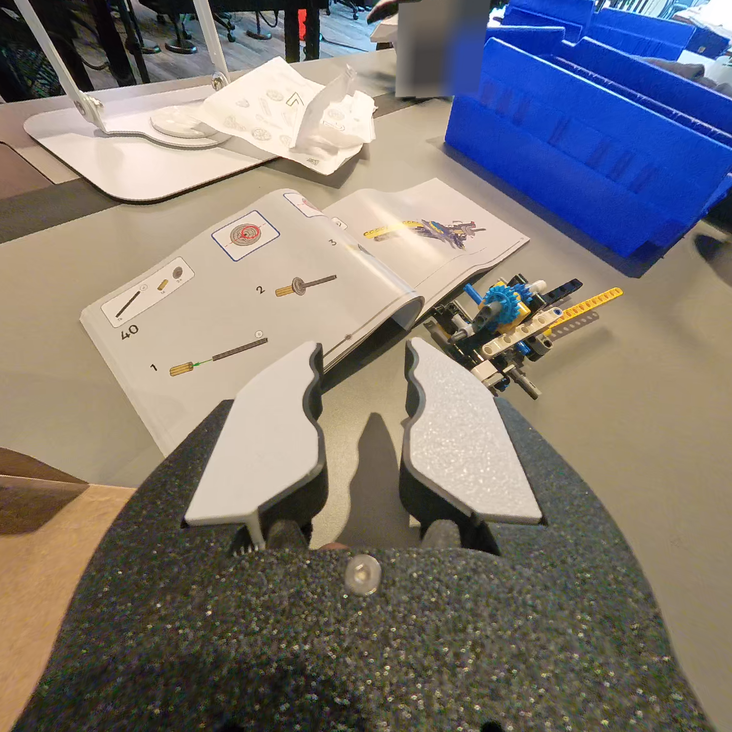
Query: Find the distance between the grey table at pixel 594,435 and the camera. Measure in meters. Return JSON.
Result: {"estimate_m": 0.198}
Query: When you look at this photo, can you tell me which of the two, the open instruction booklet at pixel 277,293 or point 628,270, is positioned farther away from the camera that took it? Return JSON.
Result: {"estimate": "point 628,270"}
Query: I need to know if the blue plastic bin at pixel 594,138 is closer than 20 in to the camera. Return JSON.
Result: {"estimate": true}
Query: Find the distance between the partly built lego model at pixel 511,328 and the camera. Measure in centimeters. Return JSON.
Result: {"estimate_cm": 17.9}
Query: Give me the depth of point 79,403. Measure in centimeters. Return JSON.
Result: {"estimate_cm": 15.7}
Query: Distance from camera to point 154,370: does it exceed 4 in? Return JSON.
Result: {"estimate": true}
